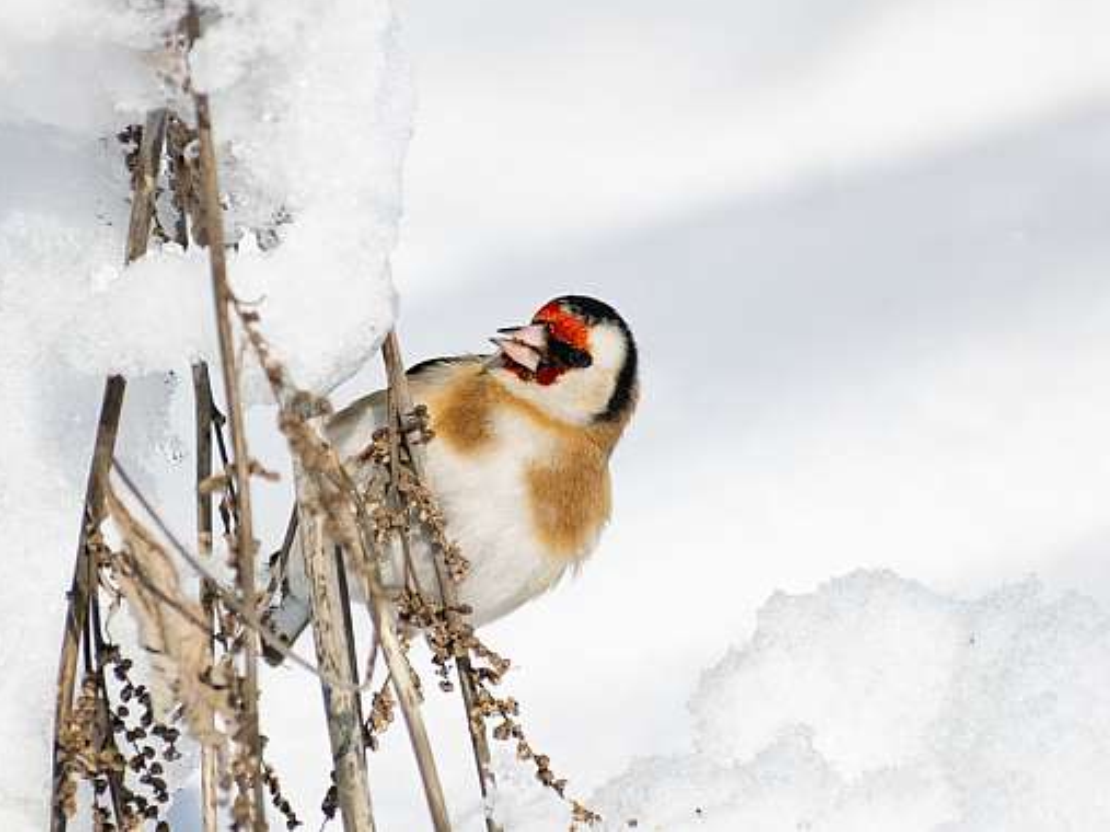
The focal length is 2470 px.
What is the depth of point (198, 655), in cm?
35.6
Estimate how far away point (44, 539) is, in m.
0.401
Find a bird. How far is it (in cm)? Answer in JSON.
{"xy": [506, 458], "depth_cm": 51.9}
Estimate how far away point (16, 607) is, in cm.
40.1
